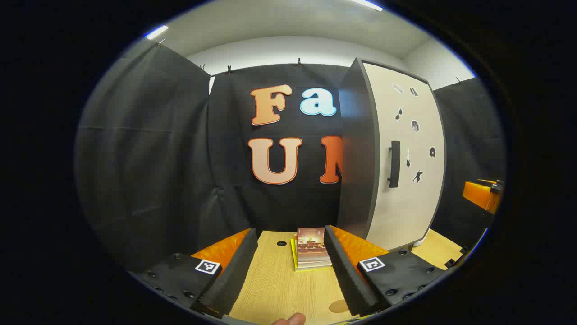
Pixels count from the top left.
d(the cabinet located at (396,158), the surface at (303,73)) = 949 mm
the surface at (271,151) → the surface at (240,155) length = 217 mm
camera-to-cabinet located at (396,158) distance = 311 mm
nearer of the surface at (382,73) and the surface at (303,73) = the surface at (382,73)
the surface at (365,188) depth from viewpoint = 433 mm
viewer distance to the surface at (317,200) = 877 mm
